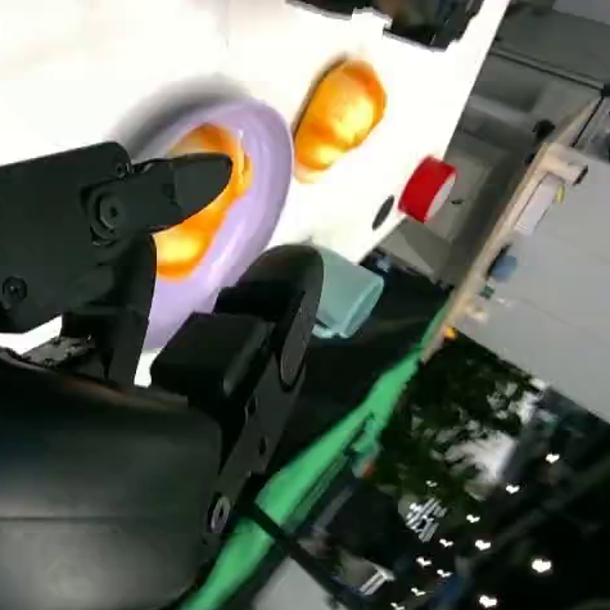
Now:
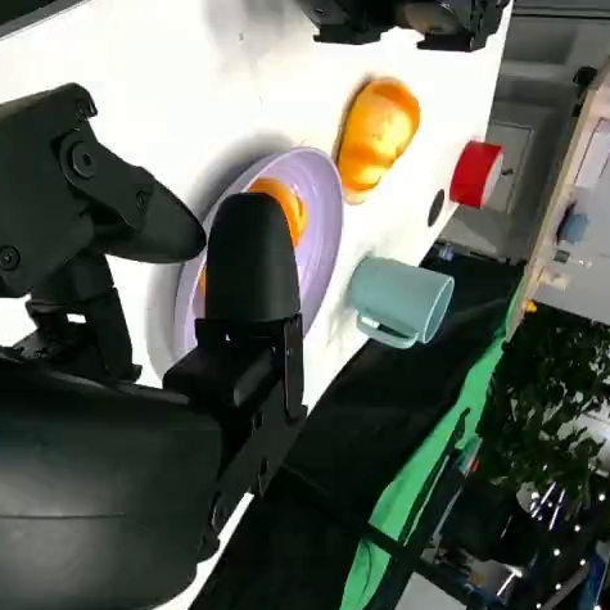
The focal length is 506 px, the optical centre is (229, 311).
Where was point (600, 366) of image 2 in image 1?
[496, 401]
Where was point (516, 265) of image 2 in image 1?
[445, 289]
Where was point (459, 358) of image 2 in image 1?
[373, 365]
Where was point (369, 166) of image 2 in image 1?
[325, 145]
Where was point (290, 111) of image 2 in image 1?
[257, 64]
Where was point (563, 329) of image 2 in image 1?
[473, 361]
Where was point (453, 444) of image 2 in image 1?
[351, 445]
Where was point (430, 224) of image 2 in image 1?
[375, 227]
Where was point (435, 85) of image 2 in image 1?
[408, 88]
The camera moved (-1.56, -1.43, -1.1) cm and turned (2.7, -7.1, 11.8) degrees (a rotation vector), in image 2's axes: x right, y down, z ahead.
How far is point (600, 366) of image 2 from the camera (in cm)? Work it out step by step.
Match in image 1: (496, 401)
Lens distortion: small
With the camera's turn undone = (496, 401) rotated by (-2.7, 7.1, -11.8) degrees = (601, 365)
Disparity in x = 601 - 600 = 1 px, too small to triangulate
Depth by eye ≈ 391.1 cm
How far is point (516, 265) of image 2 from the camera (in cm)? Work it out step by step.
Match in image 1: (445, 289)
Lens distortion: small
With the camera's turn undone = (445, 289) rotated by (-2.7, 7.1, -11.8) degrees = (515, 259)
Disparity in y = 259 - 265 = -6 px, too small to triangulate
Depth by eye ≈ 118.3 cm
